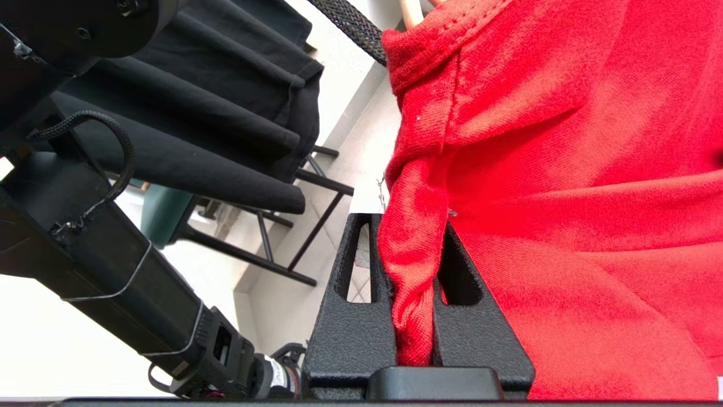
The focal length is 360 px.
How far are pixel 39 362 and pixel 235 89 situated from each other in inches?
43.00

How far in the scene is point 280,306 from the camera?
1.559 metres

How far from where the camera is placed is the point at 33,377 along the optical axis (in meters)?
1.022

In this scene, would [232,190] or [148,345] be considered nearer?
[148,345]

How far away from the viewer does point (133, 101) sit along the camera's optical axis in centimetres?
46.1

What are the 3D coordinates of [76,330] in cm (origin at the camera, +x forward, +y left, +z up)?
(115.1, 91.7, -39.8)

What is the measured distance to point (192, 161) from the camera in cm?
47.4

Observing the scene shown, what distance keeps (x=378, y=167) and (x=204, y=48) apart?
2.879ft

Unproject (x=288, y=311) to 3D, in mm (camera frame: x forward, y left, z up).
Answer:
(1499, 306, -433)

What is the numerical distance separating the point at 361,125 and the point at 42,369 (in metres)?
1.332

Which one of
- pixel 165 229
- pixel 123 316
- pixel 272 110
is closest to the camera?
pixel 123 316

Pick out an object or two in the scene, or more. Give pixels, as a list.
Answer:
- red cloth [412, 282]

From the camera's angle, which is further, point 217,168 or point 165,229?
point 165,229

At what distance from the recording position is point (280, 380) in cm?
51.1

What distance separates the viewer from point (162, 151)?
451 mm

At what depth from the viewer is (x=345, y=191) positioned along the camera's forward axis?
1250mm

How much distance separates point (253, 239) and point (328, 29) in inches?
37.23

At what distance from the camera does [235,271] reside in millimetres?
1743
